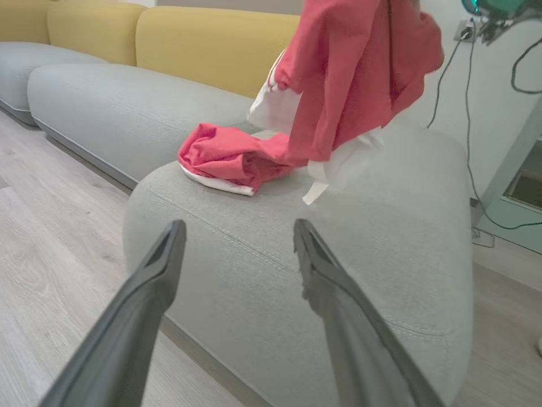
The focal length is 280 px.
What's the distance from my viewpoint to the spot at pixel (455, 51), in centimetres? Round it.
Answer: Approximately 120 cm.
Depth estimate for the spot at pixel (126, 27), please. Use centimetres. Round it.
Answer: 155 cm, roughly.
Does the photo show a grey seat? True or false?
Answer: True.
